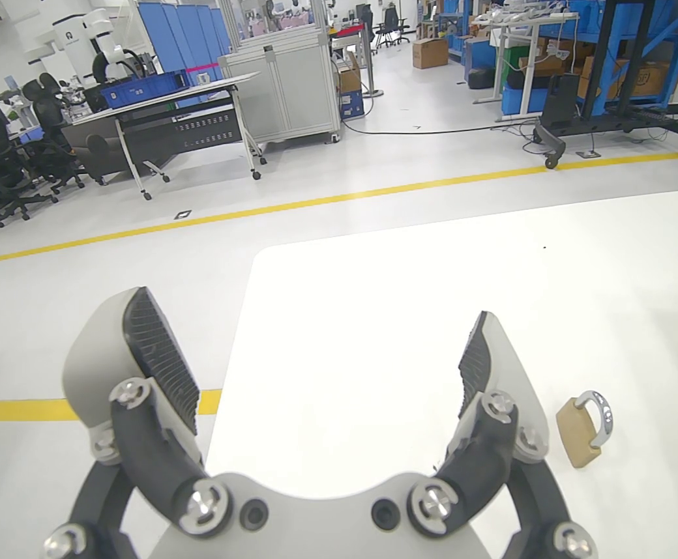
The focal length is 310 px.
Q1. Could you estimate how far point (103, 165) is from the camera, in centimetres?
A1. Point (103, 165) sits about 323.1 centimetres away.

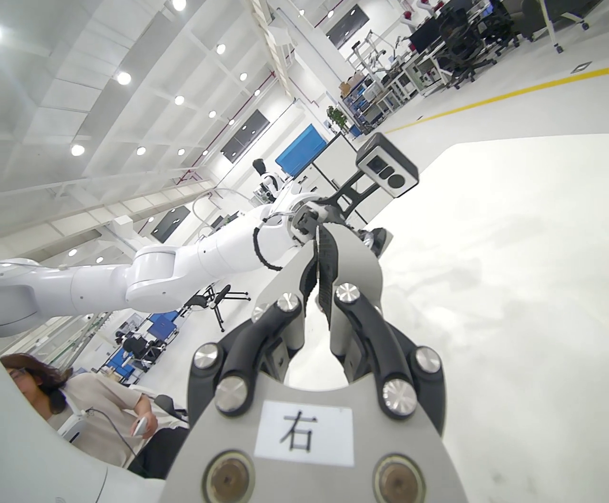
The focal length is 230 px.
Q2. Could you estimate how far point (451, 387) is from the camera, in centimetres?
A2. Point (451, 387) sits about 20.7 centimetres away.

